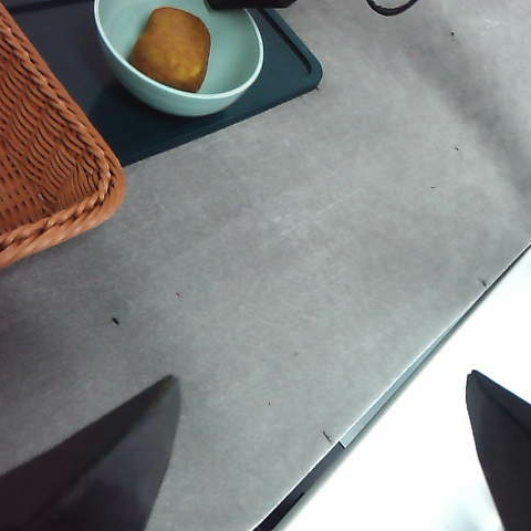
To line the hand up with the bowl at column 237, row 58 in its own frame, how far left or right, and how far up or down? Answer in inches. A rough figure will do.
Move 3 in to the left and 3 in up.
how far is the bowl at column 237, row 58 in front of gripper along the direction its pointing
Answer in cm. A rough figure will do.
Close to 34 cm.
